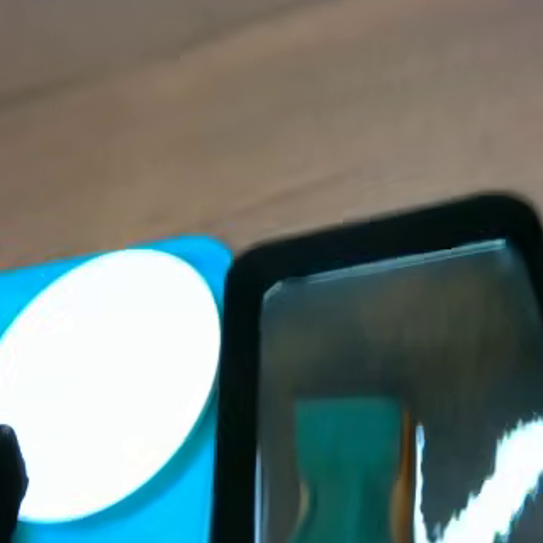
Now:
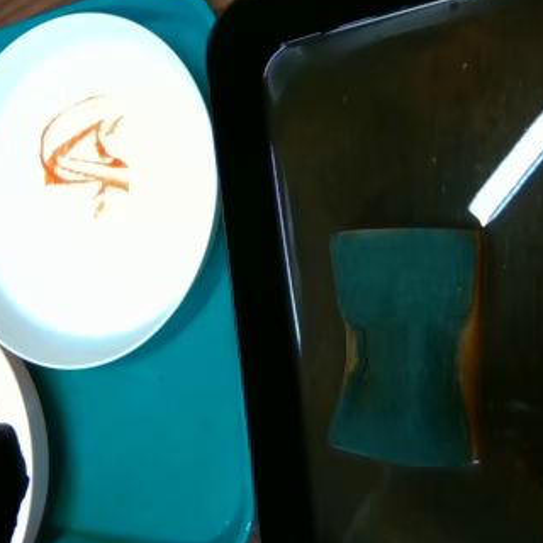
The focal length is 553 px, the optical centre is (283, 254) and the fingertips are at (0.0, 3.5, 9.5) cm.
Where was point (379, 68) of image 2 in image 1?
[342, 300]
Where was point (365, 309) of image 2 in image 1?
[318, 460]
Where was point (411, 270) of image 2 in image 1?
[355, 428]
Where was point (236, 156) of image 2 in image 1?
[236, 350]
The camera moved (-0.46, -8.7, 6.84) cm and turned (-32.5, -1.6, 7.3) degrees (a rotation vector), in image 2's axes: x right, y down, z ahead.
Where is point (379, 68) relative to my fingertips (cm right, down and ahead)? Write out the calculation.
Match in image 1: (342, 300)
Lens distortion: small
Without the rotation = (342, 300) rotated by (32.5, 1.6, -7.3) degrees = (351, -47)
Shift in y = -47 - 68 = -115 px
Pixels from centre = -47 - 254 = -301 px
Depth = (focal length * move down - pixels from centre * move ahead) / shift = (553 * (-8.7) - (-301) * 6.84) / (-115) = (-4811.1 - (-2058.84)) / (-115) = -2752.26 / (-115) = 23.9 cm
Right of the camera = (x - centre x) * depth / focal length = (379 - 283) * 23.9 / 553 = 4.1 cm
Down from the camera = (y - centre y) * depth / focal length = (68 - 254) * 23.9 / 553 = -8.0 cm
Offset = (right, down, depth) - fingertips = (4.1, -8.0, 23.9) - (0.0, 3.5, 9.5) = (4.1, -11.5, 14.4) cm
Would closing now pinch that exact spot? no
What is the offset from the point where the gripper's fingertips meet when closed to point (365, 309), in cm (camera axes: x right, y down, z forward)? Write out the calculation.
Match in image 1: (318, 460)
Lens distortion: small
Without the rotation = (318, 460) rotated by (32.5, 1.6, -7.3) degrees = (337, 130)
Shift in y = 130 - 309 = -179 px
Pixels from centre = 130 - 254 = -124 px
Depth = (focal length * move down - pixels from centre * move ahead) / shift = (553 * (-8.7) - (-124) * 6.84) / (-179) = (-4811.1 - (-848.16)) / (-179) = -3962.94 / (-179) = 22.1 cm
Right of the camera = (x - centre x) * depth / focal length = (365 - 283) * 22.1 / 553 = 3.3 cm
Down from the camera = (y - centre y) * depth / focal length = (309 - 254) * 22.1 / 553 = 2.2 cm
Offset = (right, down, depth) - fingertips = (3.3, 2.2, 22.1) - (0.0, 3.5, 9.5) = (3.3, -1.3, 12.6) cm
Would closing now pinch that exact spot? no
